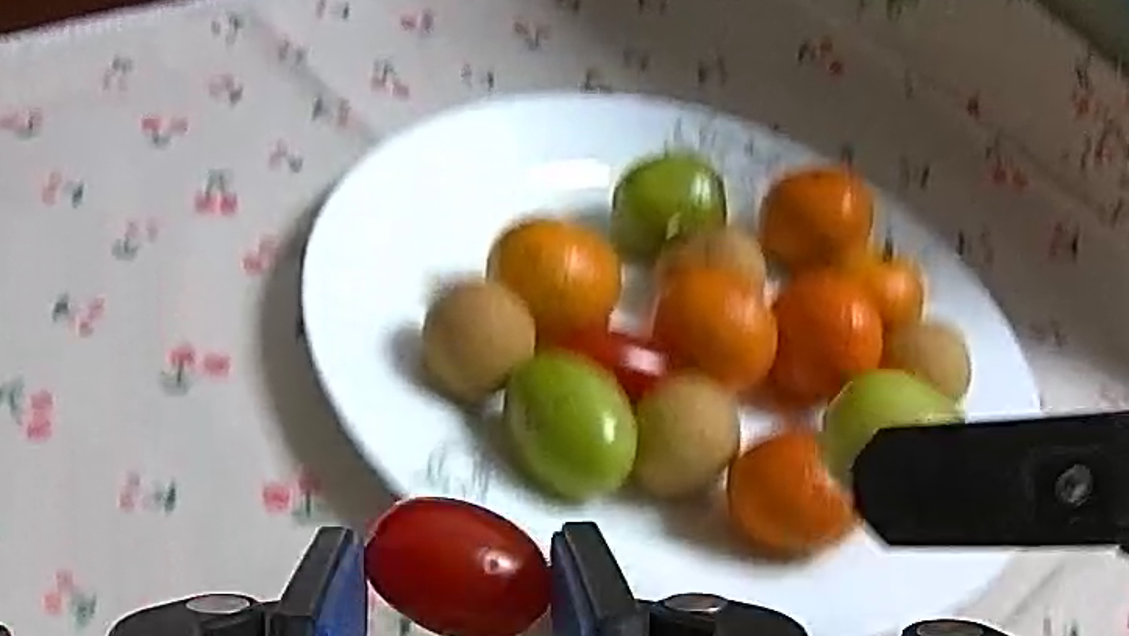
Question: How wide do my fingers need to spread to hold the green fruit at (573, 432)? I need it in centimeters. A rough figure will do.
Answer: 3 cm.

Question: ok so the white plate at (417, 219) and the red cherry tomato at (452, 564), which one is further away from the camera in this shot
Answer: The white plate.

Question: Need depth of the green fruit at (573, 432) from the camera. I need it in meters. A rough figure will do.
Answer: 0.25 m.

